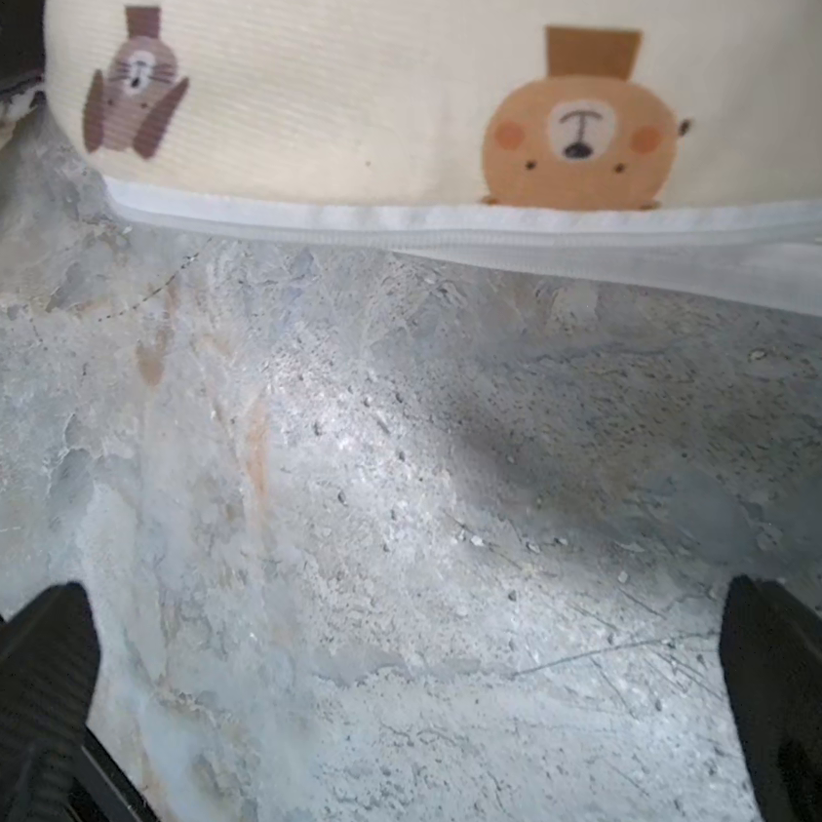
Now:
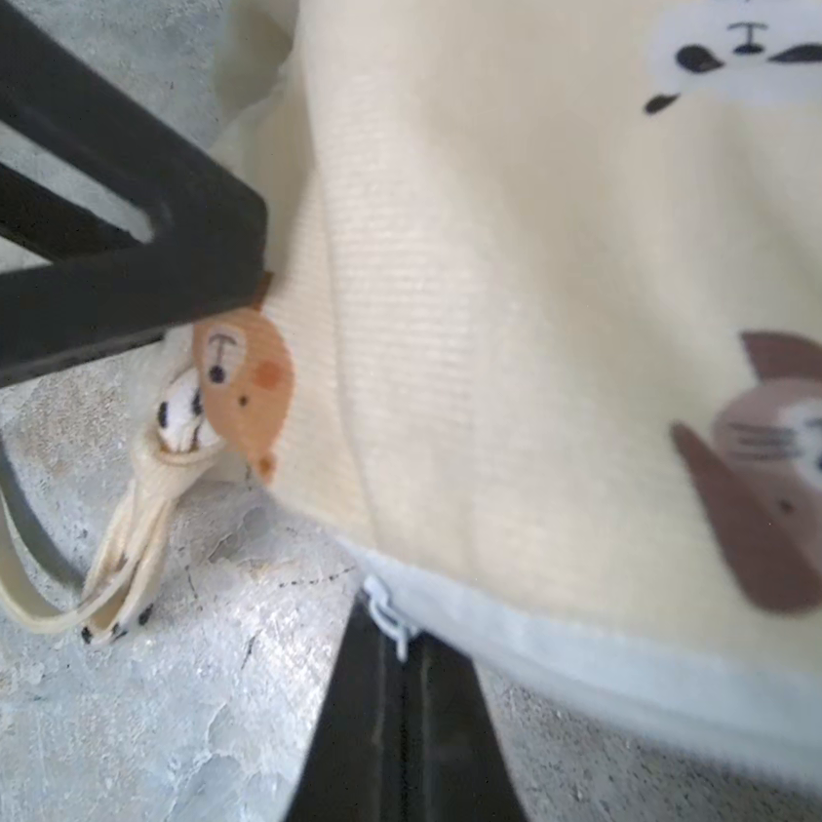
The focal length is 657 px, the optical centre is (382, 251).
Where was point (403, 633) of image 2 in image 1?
moved
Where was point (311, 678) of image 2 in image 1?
[129, 384]
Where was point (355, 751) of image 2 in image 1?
on the gripper
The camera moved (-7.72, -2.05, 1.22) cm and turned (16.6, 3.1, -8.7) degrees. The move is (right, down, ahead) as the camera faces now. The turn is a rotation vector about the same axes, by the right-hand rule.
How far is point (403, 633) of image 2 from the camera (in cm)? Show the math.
Same point in image 1: it moved, so can't triangulate
Estimated depth ≈ 7.9 cm
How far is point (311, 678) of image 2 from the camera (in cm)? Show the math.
Same point in image 1: (129, 384)
Lens distortion: small, but non-square pixels can throw off triangulation
Estimated depth ≈ 16.3 cm
